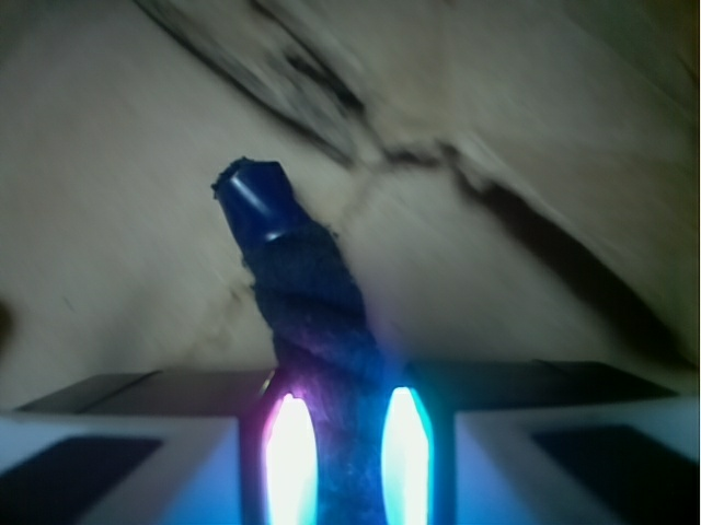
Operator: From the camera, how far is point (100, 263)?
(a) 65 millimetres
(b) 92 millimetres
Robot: a
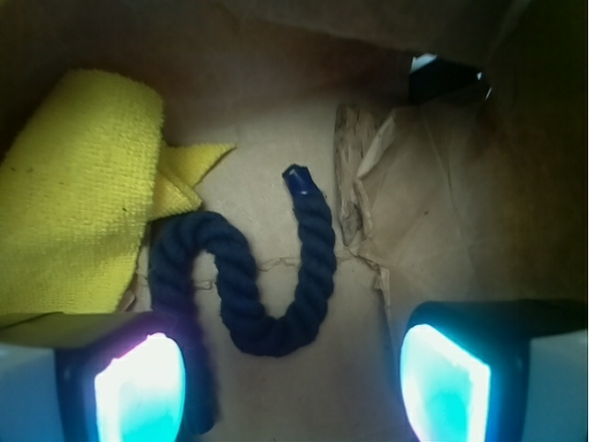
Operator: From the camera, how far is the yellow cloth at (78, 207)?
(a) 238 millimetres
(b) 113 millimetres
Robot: b
